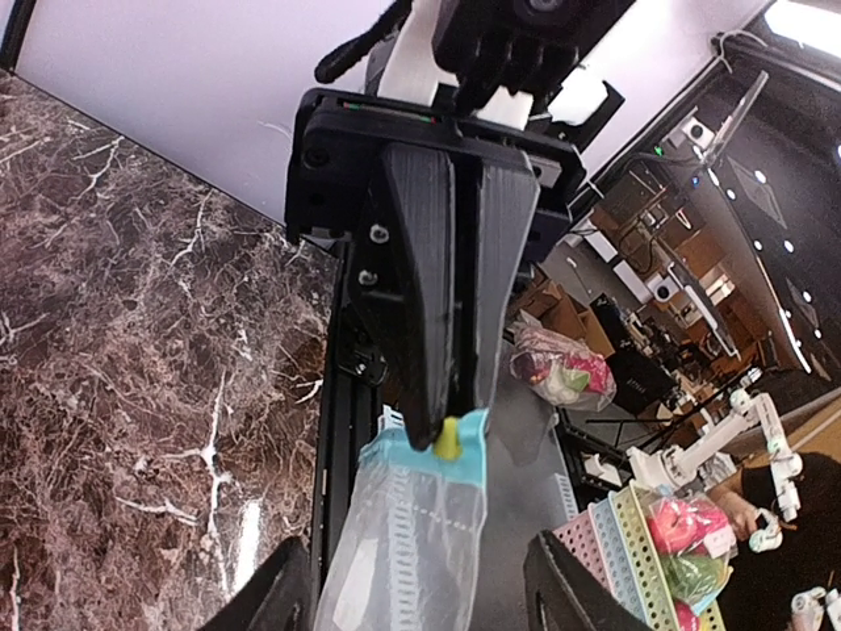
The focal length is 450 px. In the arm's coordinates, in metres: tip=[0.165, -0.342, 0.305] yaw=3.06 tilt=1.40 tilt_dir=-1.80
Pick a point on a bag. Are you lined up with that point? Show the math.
Bag: at (404, 571)
Spot straight below the gripper: (415, 559)
Offset right in the picture ≈ 0.001 m
Offset up in the picture ≈ -0.001 m
Picture right, in the arm's axes = (cos(yaw), sin(yaw)) = (cos(3.06), sin(3.06)) = (-0.997, 0.082)
Picture up, in the arm's axes = (-sin(yaw), cos(yaw)) = (-0.082, -0.997)
Move = offset right · picture right + offset up · picture up = 0.001 · (-0.997, 0.082) + (-0.001) · (-0.082, -0.997) = (-0.001, 0.001) m
Target = tip + move = (0.165, -0.342) + (-0.001, 0.001) = (0.164, -0.341) m
Distance to move = √((-0.001)² + 0.001²) = 0.001 m
Lined up (within 0.02 m)? 0.001 < 0.02, so yes
